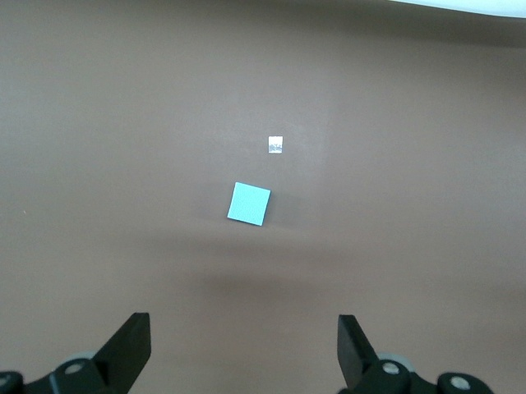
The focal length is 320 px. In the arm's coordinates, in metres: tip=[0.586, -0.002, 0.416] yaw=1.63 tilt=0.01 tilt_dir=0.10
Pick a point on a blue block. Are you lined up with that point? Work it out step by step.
Blue block: pixel (249, 203)
Where the gripper would land: (259, 217)
Error right in the picture ≈ -0.017 m
Error up in the picture ≈ 0.024 m
Picture right, in the arm's axes = (cos(yaw), sin(yaw)) = (cos(1.63), sin(1.63)) = (-0.059, 0.998)
Picture up, in the arm's axes = (-sin(yaw), cos(yaw)) = (-0.998, -0.059)
Move = error right × picture right + error up × picture up = -0.017 × (-0.059, 0.998) + 0.024 × (-0.998, -0.059) = (-0.023, -0.018) m
Goal = tip + move = (0.586, -0.002) + (-0.023, -0.018) = (0.563, -0.020) m
Length of the move = √((-0.023)² + (-0.018)²) = 0.029 m
Lined up (within 0.02 m)? 0.029 ≥ 0.02, so no
